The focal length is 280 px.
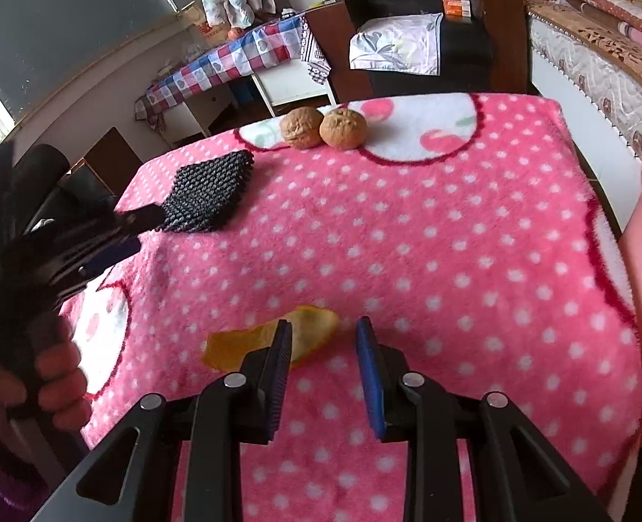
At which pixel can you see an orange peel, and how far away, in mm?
(315, 326), 127 mm

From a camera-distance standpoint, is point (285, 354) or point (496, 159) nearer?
point (285, 354)

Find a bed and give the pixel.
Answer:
(607,60)

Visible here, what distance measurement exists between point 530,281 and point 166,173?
37.6cm

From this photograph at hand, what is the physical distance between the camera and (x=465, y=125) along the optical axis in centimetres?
17.9

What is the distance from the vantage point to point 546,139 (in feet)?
0.463

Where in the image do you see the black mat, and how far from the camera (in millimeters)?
(209, 196), 221 millimeters

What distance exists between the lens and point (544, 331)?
9.4cm

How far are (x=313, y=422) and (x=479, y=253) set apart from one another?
11.4 cm

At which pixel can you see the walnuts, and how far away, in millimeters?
[324,132], 203 millimeters

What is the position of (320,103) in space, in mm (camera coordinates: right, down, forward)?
(-6, -837, 1350)

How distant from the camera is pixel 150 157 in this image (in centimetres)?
160.6

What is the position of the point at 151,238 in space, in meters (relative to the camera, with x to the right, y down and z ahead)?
(-0.165, -0.021, 0.242)

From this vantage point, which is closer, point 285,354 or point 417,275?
point 285,354

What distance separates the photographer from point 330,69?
1.052 meters

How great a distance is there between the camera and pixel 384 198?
17.2 cm

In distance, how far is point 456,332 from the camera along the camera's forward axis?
11.4cm

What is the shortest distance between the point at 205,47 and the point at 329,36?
1014 mm

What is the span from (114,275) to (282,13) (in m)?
1.485

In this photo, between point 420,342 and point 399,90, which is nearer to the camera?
point 420,342

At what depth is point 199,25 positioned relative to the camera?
1.106 m

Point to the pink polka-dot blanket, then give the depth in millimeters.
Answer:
(414, 236), 150 millimeters
